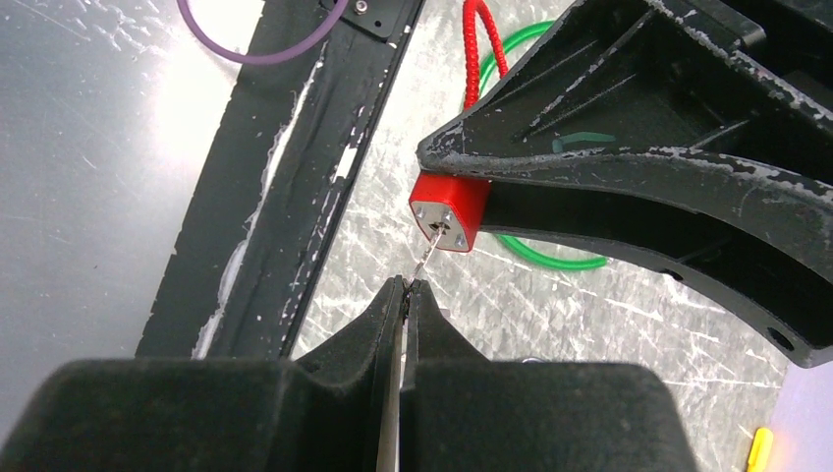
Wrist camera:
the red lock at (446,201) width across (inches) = 1.1
